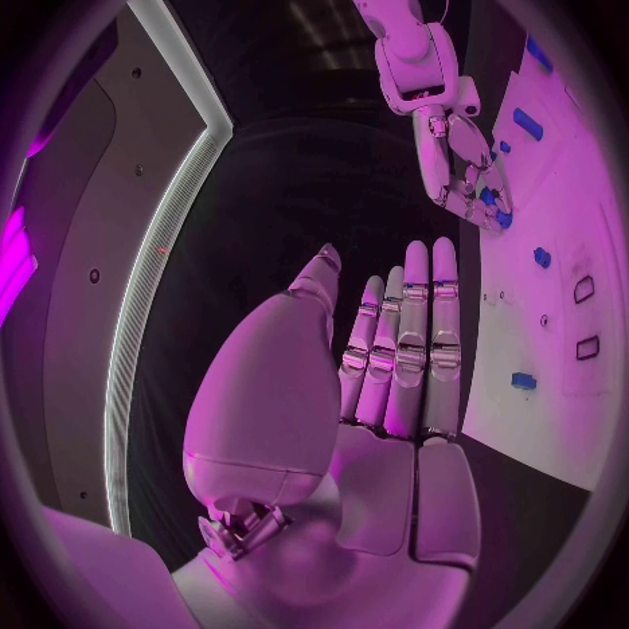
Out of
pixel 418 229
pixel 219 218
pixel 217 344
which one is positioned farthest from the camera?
pixel 219 218

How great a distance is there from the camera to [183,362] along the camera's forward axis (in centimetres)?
85.6

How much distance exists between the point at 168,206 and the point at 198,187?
0.28 m

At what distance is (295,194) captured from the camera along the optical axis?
83.5 centimetres

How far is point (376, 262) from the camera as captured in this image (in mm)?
639

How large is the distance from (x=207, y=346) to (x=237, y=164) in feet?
3.40

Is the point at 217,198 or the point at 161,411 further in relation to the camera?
the point at 217,198

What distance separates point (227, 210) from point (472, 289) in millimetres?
1203

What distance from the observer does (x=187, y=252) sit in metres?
1.06

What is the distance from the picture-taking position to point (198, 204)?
1.16 metres

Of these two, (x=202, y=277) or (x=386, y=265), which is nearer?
(x=386, y=265)

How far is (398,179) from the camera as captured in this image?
679 millimetres

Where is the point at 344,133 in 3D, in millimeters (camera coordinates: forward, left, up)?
(835, -167, 818)

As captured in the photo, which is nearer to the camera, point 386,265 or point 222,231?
point 386,265

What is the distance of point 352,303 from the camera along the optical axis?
640mm

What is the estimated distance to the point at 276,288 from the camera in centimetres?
74.6

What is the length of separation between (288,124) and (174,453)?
1.78 m

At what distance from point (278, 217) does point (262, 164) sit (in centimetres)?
43.6

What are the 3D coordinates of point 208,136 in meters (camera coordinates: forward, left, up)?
(1.168, 0.938, 1.263)

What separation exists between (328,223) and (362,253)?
0.610 ft

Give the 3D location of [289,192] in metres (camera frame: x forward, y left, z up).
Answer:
(0.850, 0.127, 0.494)

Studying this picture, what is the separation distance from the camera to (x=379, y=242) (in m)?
0.65

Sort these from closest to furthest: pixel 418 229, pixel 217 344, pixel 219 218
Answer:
pixel 418 229 → pixel 217 344 → pixel 219 218
